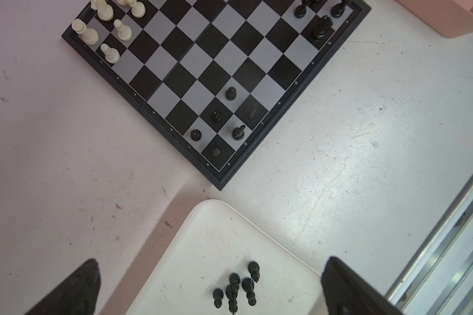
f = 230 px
(1) How far must the end effector travel sideways and vertically to aim directly at the white pawn near (124, 30)? Answer in a sentence.
Solution: Centering the claw on the white pawn near (124, 30) means moving it 9.2 centimeters left and 8.3 centimeters up.
(2) vertical offset of the board near (222, 36) from the tool axis in the gripper frame? Answer in a sentence.
Solution: The up/down offset of the board near (222, 36) from the tool axis, in the gripper frame, is 7.8 centimeters up.
(3) What's the remaining forward stroke to the board near (222, 36)? Answer in a sentence.
Solution: To be level with the board near (222, 36), the gripper must still advance 21.5 centimeters.
(4) How far is it, along the gripper's heading, from the fingertips to the white pawn near (124, 30)? Answer in a sentence.
Solution: Along the tool axis, the white pawn near (124, 30) sits beyond the tool tip by 21.9 centimeters.
